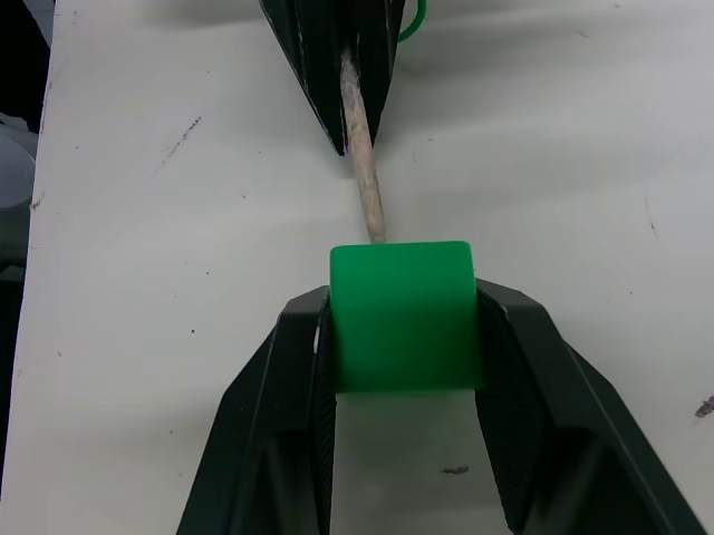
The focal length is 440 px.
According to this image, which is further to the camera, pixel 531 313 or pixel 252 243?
pixel 252 243

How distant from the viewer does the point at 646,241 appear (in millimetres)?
113

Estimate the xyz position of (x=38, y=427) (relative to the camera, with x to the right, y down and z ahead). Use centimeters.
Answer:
(-7.3, 3.8, 10.0)

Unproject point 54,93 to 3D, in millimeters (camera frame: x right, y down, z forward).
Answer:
(-92, -52, 133)

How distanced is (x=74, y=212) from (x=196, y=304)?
4.6cm

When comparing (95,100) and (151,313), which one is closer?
(151,313)

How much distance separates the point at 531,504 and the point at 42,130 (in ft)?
0.506

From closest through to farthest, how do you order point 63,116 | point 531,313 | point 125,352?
point 531,313
point 125,352
point 63,116

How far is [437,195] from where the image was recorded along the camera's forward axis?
0.386 feet

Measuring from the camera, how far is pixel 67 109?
0.428 ft

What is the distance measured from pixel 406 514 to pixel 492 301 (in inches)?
1.91

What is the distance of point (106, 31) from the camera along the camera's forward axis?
5.55 inches

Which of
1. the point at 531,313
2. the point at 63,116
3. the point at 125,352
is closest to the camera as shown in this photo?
the point at 531,313

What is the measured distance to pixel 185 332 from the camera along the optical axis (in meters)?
0.107

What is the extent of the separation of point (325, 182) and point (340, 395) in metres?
0.056

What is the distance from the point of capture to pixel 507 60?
13.3cm

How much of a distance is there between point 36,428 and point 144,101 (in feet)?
0.304

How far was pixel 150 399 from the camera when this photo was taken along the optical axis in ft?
0.334

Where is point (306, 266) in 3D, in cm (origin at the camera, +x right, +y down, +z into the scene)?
(-1.3, 0.1, 11.2)

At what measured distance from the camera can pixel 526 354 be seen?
6.5 cm

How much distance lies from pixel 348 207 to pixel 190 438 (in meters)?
0.068

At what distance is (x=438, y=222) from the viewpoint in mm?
115
